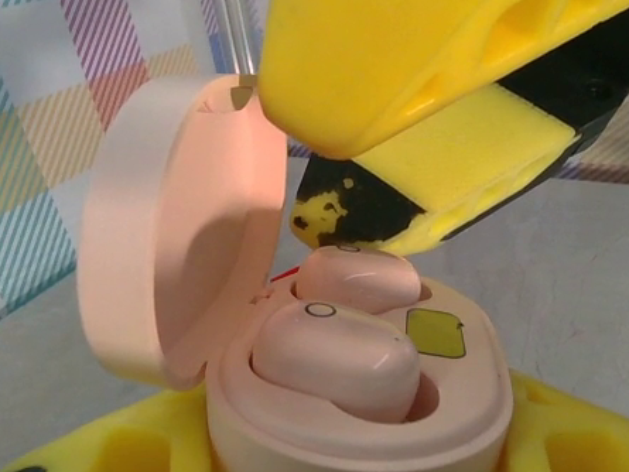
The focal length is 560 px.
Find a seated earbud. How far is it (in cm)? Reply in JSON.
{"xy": [344, 356], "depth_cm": 6.3}
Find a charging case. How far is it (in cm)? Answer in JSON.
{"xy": [184, 208], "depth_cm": 8.0}
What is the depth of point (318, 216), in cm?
10.7
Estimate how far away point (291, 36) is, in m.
0.065
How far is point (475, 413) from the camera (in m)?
0.061
